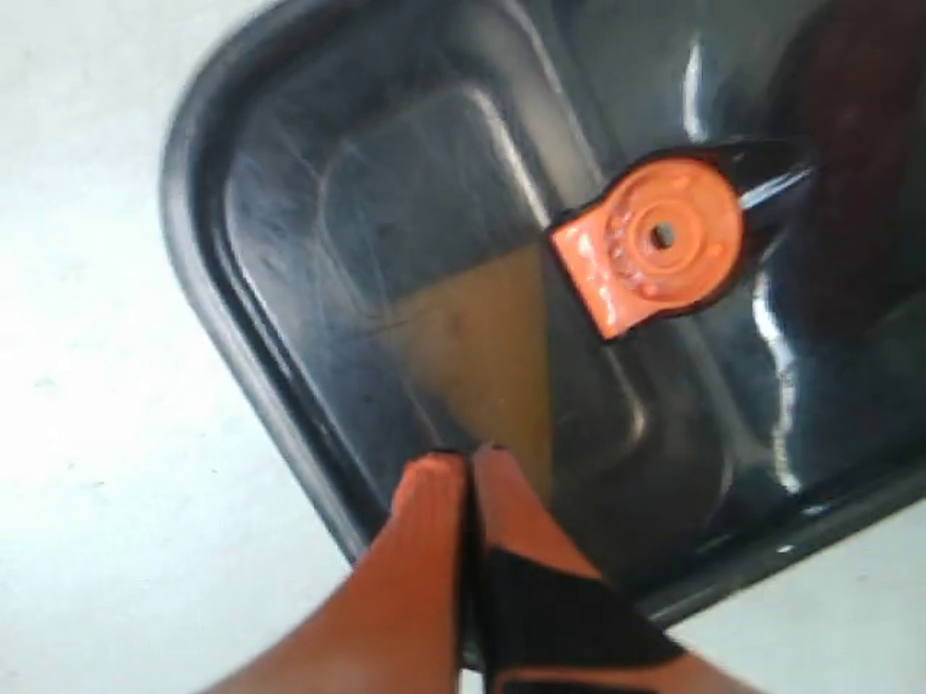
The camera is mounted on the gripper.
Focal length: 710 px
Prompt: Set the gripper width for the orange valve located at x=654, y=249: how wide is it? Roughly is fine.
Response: 4 cm

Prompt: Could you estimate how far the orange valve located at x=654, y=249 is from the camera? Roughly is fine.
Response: 17 cm

